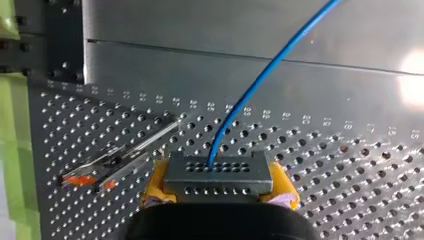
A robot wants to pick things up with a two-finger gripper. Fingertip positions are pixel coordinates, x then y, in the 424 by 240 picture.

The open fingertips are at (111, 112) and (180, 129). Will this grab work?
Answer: No

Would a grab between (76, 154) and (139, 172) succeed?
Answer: Yes

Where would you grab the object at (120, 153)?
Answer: [[94, 131], [121, 198]]

